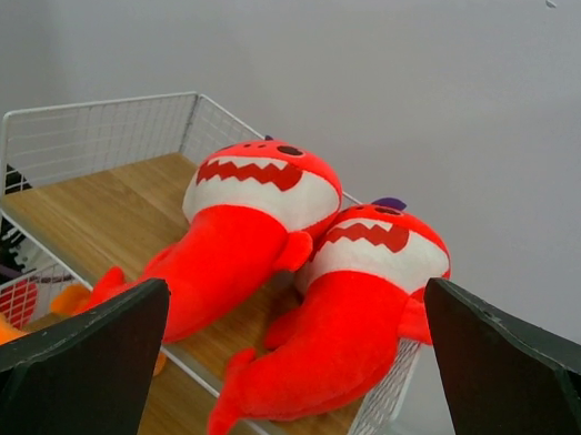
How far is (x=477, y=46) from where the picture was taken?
0.524 meters

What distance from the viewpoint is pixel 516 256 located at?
0.612m

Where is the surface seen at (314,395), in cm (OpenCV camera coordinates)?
(1.4, 9.8, 23.7)

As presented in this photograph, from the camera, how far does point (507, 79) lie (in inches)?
20.77

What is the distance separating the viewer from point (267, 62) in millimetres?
611

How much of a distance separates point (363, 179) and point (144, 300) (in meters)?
0.536

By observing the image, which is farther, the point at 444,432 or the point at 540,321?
the point at 444,432

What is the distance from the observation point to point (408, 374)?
0.248m

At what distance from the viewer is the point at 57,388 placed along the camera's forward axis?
0.083 meters

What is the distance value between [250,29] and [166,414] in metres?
0.487

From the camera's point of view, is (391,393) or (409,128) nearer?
(391,393)

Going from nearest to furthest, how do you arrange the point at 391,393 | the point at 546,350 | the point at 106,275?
the point at 546,350
the point at 391,393
the point at 106,275

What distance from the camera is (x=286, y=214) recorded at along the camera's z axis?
0.292 m

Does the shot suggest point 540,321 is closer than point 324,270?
No

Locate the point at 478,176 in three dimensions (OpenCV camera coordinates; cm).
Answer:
(25.6, -5.5, 58.5)

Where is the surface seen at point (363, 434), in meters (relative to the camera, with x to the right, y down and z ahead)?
(0.045, 0.133, 0.261)

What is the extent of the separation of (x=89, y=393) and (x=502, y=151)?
0.582 metres

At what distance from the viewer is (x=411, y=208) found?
631 millimetres

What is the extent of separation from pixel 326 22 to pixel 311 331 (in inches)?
17.66

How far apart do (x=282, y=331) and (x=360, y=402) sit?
0.072 meters

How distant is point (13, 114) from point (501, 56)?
0.510 m

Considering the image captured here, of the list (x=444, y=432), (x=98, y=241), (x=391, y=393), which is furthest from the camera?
(x=444, y=432)

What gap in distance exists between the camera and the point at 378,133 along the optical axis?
603mm
